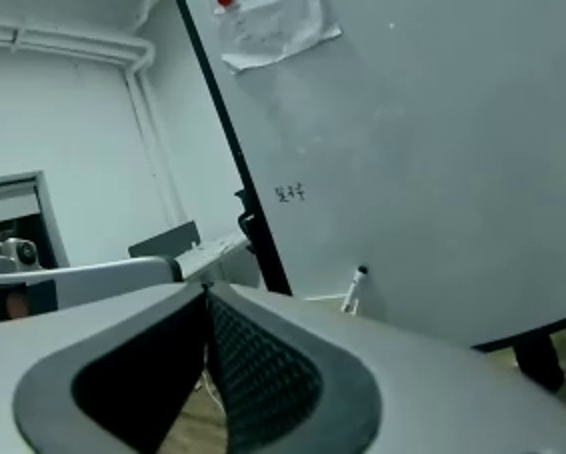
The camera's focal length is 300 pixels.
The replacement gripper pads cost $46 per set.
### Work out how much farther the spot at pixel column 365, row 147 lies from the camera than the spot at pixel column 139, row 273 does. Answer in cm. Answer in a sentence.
The spot at pixel column 365, row 147 sits 30.6 cm further back.

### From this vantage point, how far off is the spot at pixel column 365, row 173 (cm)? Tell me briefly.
Roughly 46.0 cm.

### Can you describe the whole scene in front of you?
My gripper's light-coloured, open-framed fingers fill the bottom of the view, and a large whiteboard with a dark frame stands tilted across the right side. A piece of paper hangs near the top of the board, there is a little dark handwriting on it, and a white marker with a dark end is near its lower part. On the left are pale walls with white pipes running along the top and some equipment below.

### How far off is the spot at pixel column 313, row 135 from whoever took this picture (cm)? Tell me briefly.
Around 46.7 cm.

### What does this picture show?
It shows a gripper in front of a large whiteboard with a white marker near its lower part, in a room with pale walls and pipes.

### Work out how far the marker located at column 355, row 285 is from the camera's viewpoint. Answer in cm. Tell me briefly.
Around 50.8 cm.

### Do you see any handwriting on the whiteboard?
Yes, there is a small bit of dark handwriting on it.

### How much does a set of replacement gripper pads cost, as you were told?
$46 per set

